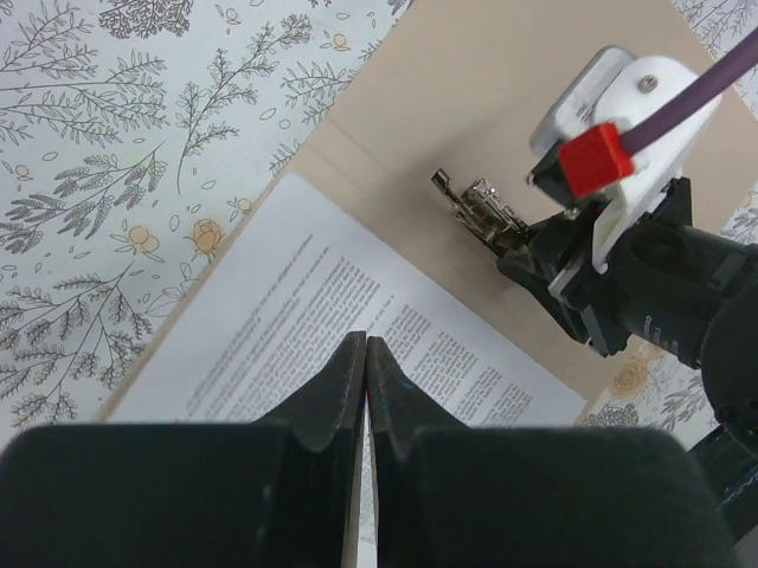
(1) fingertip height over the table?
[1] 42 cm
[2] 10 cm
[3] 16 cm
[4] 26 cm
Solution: [3]
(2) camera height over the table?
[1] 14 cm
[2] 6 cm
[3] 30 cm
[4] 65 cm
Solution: [3]
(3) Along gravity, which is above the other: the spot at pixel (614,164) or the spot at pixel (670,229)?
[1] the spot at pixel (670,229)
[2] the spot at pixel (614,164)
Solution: [2]
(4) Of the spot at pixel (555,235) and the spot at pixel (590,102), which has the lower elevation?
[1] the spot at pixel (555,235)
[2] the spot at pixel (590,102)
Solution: [1]
